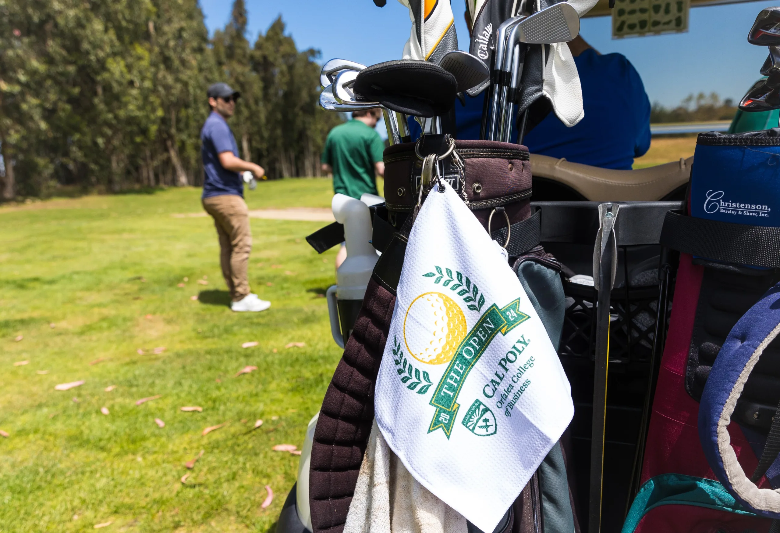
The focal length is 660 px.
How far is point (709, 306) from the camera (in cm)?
107.9
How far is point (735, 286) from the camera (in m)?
1.061
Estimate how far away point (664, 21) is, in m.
1.996
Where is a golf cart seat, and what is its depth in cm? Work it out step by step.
Pixel: (607, 181)
Edges: (533, 181), (686, 182)
Span in the image = sqrt((686 - 533)^2 + (182 - 181)^2) = 153 px
Physical span ≈ 34.3 cm
Depth = focal length * physical span / span in the image = 660 * 34.3 / 153 = 148.0 cm
